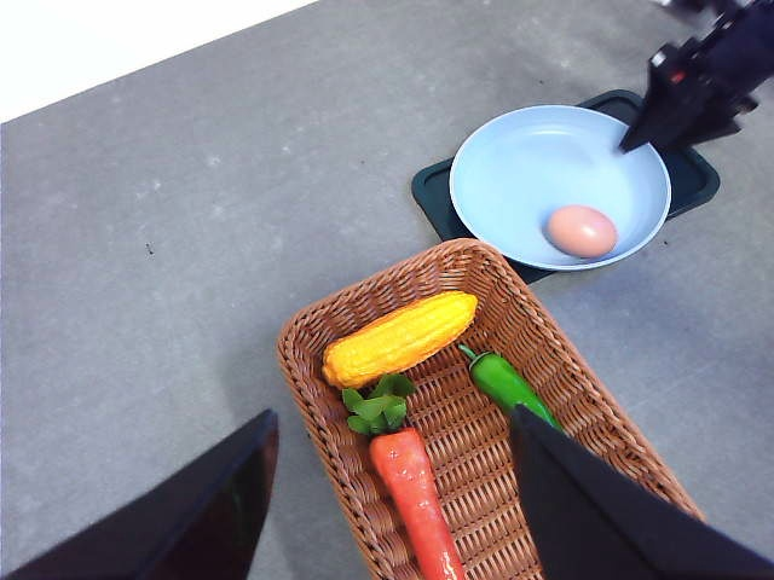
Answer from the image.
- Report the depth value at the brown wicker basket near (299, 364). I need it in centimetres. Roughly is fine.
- About 42 cm.
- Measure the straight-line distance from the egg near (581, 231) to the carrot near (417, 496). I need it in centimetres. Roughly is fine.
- About 26 cm.
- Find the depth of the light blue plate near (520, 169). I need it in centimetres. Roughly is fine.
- About 58 cm.
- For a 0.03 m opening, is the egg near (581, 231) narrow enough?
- No.
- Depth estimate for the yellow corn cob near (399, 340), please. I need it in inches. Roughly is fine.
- About 17 in.
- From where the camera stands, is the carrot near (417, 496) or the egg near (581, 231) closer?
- The carrot.
